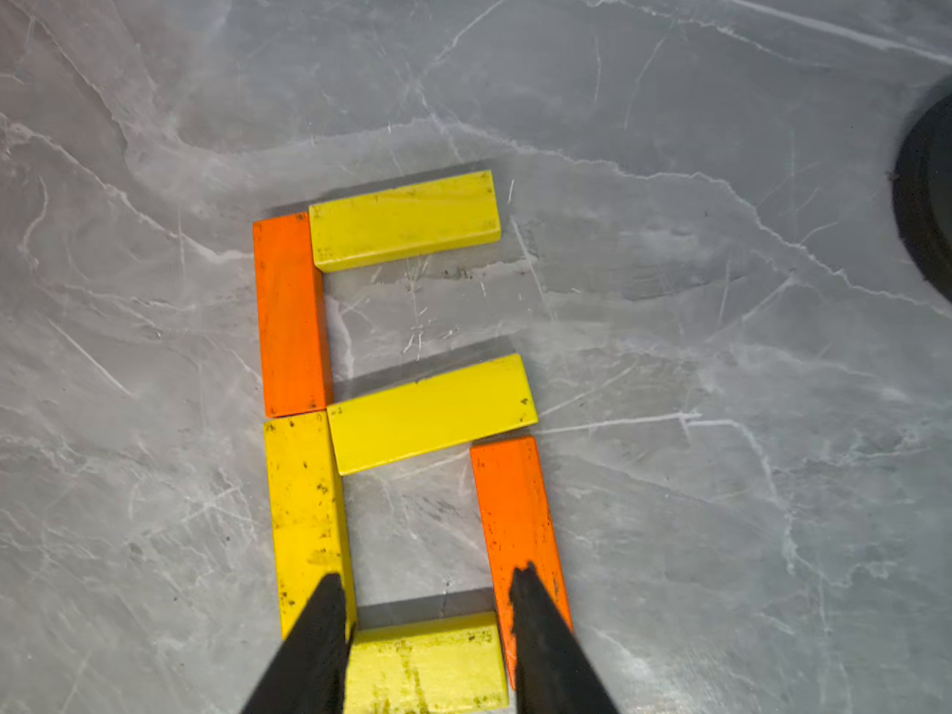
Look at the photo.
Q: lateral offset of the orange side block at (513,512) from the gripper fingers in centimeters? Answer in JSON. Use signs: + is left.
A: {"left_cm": -3.4}
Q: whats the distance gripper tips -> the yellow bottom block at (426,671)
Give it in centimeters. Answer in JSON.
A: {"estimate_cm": 13.3}
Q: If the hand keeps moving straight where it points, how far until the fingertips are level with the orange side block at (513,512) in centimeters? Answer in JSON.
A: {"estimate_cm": 8.8}
